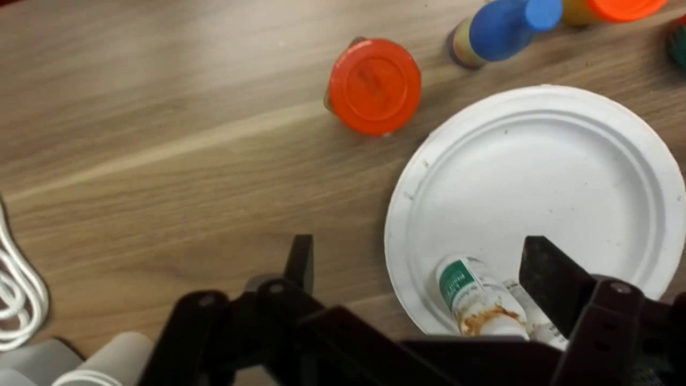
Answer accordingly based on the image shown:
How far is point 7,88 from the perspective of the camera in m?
0.291

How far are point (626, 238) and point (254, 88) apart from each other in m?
0.307

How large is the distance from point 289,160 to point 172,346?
0.720 feet

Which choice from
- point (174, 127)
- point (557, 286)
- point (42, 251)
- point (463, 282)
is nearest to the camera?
point (557, 286)

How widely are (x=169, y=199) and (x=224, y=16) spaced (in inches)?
5.63

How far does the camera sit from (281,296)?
4.36 inches

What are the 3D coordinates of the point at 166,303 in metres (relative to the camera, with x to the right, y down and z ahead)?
(-0.150, 0.091, 0.330)

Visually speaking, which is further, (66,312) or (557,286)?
(66,312)

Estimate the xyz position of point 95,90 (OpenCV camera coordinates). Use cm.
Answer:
(-18.5, -7.8, 29.1)

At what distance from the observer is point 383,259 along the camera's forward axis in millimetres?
318

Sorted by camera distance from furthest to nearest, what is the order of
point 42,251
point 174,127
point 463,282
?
point 42,251 → point 174,127 → point 463,282

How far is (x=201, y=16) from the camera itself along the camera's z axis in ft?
0.912

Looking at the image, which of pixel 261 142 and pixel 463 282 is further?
pixel 261 142

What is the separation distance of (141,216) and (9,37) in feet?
0.511

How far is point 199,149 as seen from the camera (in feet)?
0.983

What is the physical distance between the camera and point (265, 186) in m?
0.306

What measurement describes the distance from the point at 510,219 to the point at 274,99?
20.3 cm

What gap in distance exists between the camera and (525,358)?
0.294ft

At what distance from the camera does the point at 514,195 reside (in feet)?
0.996

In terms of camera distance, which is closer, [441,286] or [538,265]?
[538,265]

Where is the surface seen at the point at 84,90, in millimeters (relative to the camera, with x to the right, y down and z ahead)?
(-193, -77, 291)

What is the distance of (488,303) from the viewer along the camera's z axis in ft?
0.795

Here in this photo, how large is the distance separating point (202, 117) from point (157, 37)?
0.062 m
